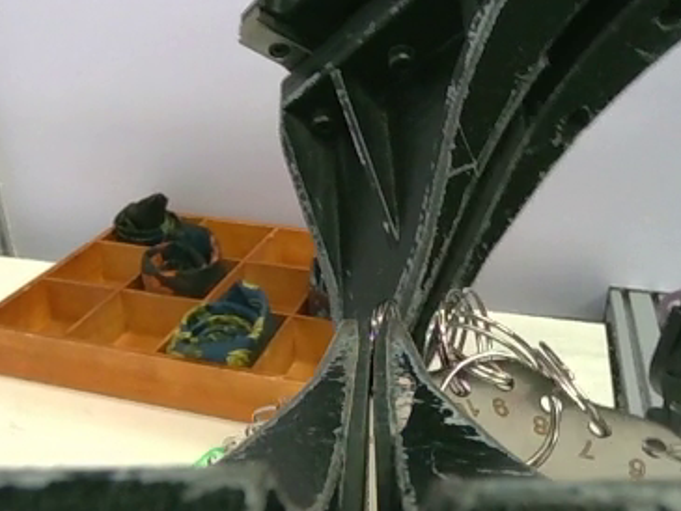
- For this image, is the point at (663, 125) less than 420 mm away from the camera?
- No.
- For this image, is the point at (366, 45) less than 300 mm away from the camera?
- Yes.
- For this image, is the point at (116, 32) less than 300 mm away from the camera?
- No.
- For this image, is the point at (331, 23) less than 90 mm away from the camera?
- No.
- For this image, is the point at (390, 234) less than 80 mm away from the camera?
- No.
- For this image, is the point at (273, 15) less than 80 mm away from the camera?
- No.
